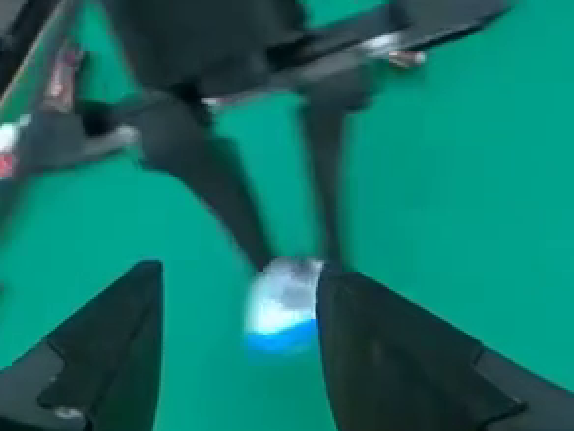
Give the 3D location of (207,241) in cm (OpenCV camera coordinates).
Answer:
(-5.0, 1.6, 39.3)

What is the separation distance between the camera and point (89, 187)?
42.6cm

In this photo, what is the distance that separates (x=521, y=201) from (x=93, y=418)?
1.228 ft

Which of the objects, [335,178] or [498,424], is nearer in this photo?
[498,424]

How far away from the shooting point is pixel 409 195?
40.7cm

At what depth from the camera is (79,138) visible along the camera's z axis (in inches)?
9.16

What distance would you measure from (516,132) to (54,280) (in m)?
0.308

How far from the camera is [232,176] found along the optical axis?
236mm

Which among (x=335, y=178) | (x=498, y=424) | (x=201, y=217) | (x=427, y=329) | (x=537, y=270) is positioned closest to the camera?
(x=498, y=424)

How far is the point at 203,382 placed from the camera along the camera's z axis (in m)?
0.334

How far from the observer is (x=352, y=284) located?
0.330 ft

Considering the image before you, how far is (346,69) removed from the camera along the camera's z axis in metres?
0.221

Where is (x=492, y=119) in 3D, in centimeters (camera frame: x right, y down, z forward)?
(13.2, -6.4, 44.5)

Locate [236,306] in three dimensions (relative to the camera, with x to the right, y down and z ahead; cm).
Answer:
(-3.0, 5.1, 36.2)

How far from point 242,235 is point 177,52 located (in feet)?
0.240

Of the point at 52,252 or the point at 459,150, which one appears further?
the point at 459,150

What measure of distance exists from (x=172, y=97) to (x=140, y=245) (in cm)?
18.7

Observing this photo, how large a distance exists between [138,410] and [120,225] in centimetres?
33.5

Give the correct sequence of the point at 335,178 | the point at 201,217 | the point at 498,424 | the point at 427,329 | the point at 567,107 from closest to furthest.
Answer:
1. the point at 498,424
2. the point at 427,329
3. the point at 335,178
4. the point at 201,217
5. the point at 567,107

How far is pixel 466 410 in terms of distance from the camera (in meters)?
0.066

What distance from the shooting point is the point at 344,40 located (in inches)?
8.79

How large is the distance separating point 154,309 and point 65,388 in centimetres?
2.8

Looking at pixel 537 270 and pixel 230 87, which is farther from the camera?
pixel 537 270
